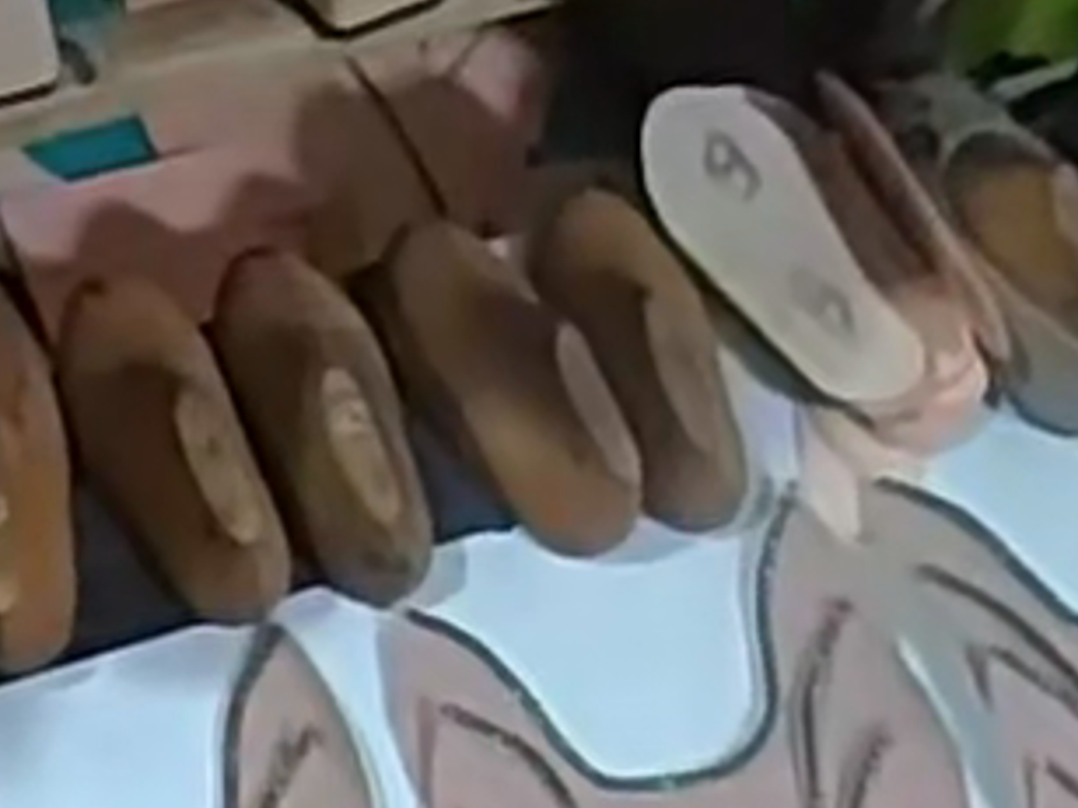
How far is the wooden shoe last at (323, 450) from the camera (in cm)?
76.2
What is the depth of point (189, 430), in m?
0.735
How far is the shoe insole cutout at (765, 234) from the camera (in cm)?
79.4
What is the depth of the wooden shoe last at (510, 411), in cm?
76.9
